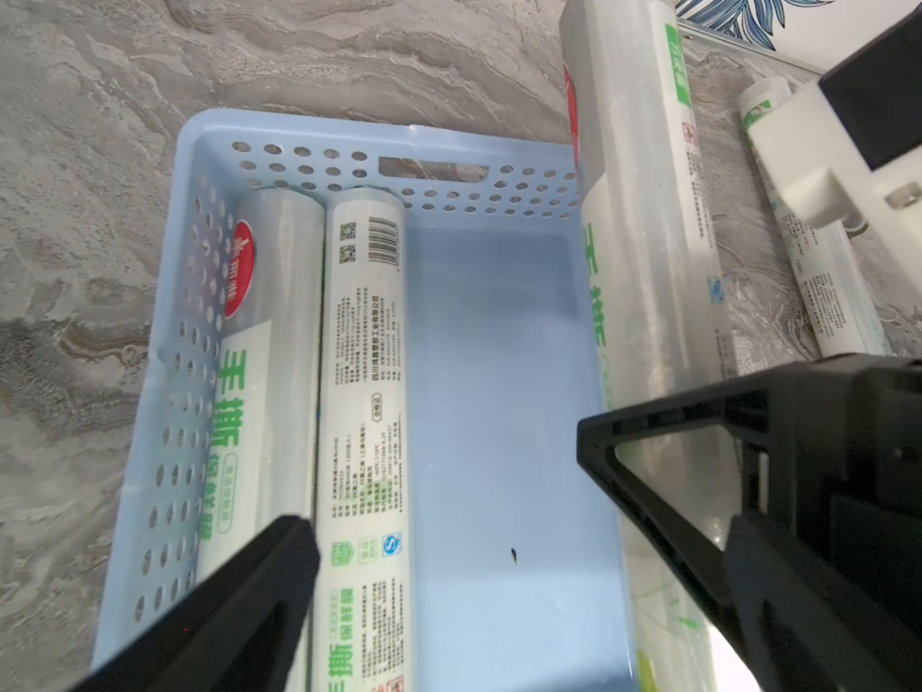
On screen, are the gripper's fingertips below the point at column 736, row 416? Yes.
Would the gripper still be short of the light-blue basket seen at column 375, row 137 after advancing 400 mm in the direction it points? no
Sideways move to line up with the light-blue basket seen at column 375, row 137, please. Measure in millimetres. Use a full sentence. The side-to-side move that centers the gripper on the light-blue basket seen at column 375, row 137 is 80 mm to the left.
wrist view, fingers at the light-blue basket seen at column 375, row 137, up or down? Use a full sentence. Judging by the wrist camera, the tool tip reaches alignment with the light-blue basket seen at column 375, row 137 by moving up.
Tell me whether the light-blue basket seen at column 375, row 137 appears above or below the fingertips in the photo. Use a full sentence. The light-blue basket seen at column 375, row 137 appears above the fingertips in the photo.
